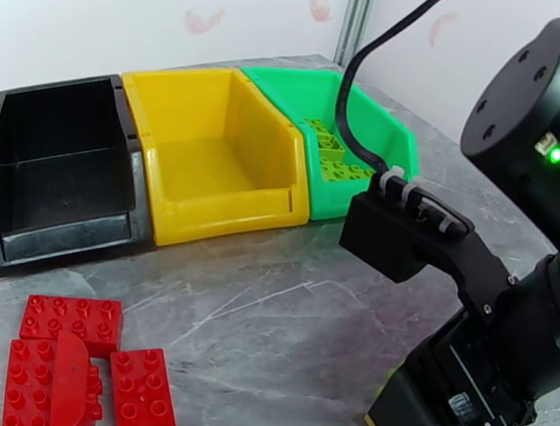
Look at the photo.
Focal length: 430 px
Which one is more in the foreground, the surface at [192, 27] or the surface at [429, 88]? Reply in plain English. Measured from the camera, the closer of the surface at [192, 27] and the surface at [429, 88] is the surface at [192, 27].
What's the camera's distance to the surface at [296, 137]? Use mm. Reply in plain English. Seen from the camera, the surface at [296, 137] lies at a depth of 321 mm.
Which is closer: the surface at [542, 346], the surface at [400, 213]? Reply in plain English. Looking at the surface at [542, 346] and the surface at [400, 213], what sits nearer the lens is the surface at [542, 346].
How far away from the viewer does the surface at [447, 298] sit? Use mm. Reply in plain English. The estimated depth of the surface at [447, 298] from the camera is 334 mm.
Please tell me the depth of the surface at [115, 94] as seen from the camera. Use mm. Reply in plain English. As far as I can tell, the surface at [115, 94] is 328 mm from the camera.
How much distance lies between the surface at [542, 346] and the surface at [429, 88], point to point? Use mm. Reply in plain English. The segment joining the surface at [542, 346] and the surface at [429, 88] has a length of 605 mm.
